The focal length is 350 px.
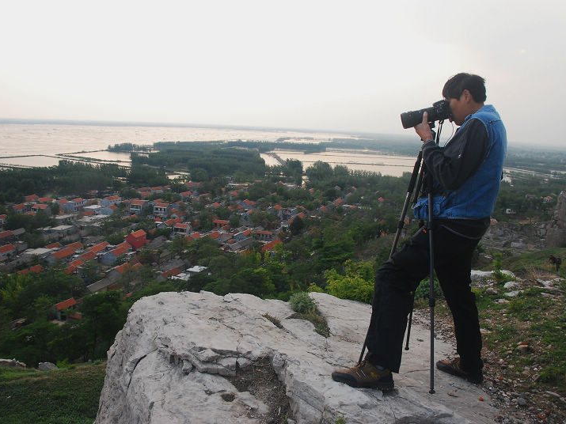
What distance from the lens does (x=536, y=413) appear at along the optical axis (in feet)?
6.61

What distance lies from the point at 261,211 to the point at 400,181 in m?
20.3

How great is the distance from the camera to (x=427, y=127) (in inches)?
81.9

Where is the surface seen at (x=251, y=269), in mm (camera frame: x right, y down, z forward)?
(-1107, 2018, 12312)

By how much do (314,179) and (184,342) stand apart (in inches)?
1662

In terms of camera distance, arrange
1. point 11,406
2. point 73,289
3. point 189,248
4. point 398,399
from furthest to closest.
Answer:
point 189,248
point 73,289
point 11,406
point 398,399

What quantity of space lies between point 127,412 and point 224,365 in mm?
785

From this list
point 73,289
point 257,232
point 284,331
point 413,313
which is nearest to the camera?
point 284,331

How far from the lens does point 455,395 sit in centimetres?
211

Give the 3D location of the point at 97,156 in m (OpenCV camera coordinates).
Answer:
(-30.63, -9.22, 58.34)

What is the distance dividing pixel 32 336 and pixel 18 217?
15510 millimetres

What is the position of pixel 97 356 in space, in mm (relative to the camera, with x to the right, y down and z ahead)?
(-4939, 3857, 9407)

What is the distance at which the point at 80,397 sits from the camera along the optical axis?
6147 millimetres

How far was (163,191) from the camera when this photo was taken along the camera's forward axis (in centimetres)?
3560

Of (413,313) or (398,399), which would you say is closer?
(398,399)

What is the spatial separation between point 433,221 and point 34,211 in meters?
29.8

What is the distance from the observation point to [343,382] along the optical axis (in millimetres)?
1941

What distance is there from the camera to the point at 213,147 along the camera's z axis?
248 feet

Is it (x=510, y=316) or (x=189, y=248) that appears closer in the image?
(x=510, y=316)

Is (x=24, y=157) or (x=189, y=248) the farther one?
(x=24, y=157)

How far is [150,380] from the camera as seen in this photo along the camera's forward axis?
7.57 feet

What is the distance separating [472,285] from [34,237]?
71.6 ft

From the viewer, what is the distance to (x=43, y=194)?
3151 centimetres
